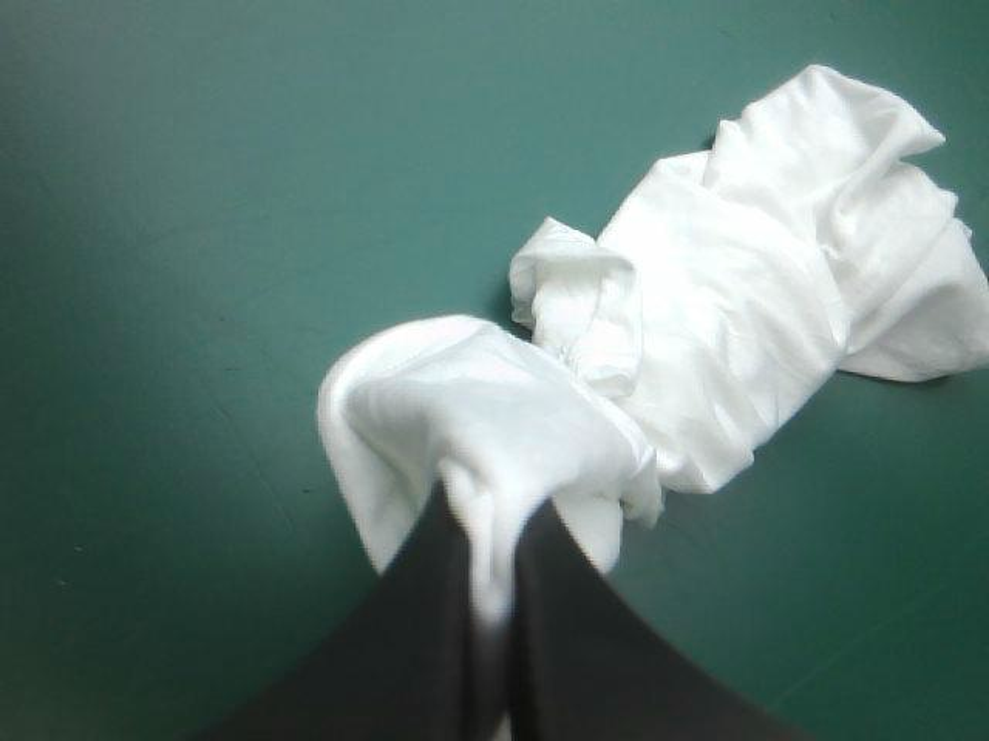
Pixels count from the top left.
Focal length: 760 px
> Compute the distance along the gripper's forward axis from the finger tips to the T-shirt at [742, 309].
Roughly 21.7 cm
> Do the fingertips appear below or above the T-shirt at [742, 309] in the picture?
Below
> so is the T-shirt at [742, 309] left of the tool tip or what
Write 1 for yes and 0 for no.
0
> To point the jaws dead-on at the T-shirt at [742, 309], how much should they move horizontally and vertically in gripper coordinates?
11.2 cm to the right, then 3.8 cm down
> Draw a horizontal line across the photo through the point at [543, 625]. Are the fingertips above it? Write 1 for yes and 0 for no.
1
